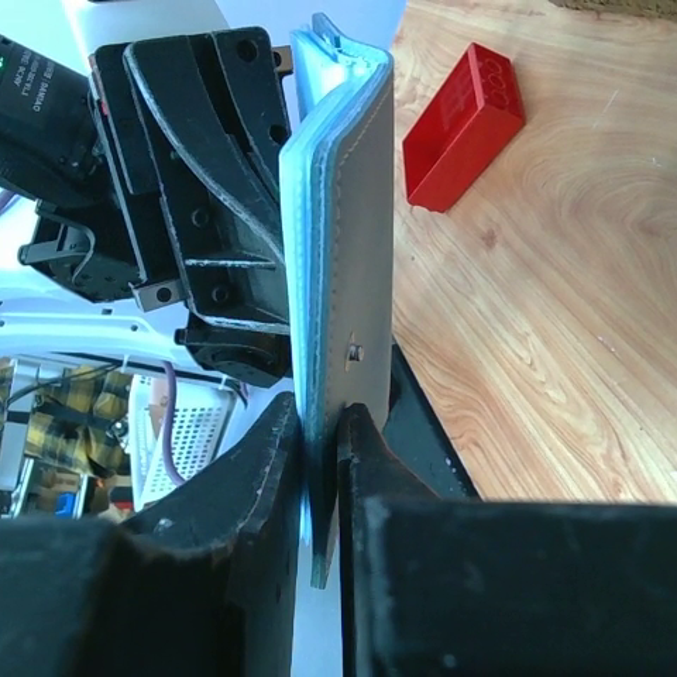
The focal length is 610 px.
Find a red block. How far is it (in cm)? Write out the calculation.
Pixel: (470, 120)
Edge pixels: (413, 203), (511, 64)
Apparent size = √((511 − 413)² + (203 − 64)²) = 170 px
Actual size ≈ 11.3 cm
Depth = focal length × actual size ÷ apparent size = 610 × 11.3 ÷ 170 = 40.5 cm
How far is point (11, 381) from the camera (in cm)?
82.2
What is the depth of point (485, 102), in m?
0.375
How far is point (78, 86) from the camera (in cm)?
27.1
